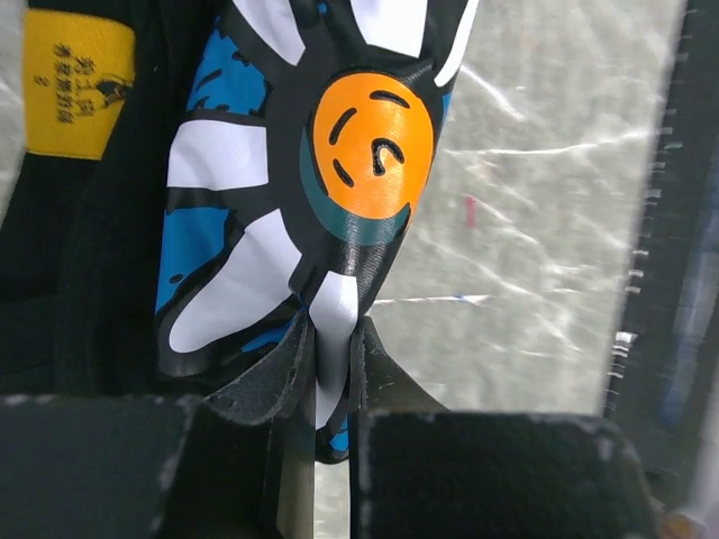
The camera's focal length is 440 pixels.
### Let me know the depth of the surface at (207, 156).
approx. 132 millimeters

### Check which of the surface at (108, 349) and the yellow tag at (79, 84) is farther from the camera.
the surface at (108, 349)

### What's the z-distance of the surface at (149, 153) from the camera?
approx. 171 millimeters

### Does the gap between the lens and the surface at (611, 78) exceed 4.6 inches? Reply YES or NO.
YES

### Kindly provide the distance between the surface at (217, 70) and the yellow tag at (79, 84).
approx. 58 millimeters

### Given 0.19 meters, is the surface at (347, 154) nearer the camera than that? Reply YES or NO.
YES

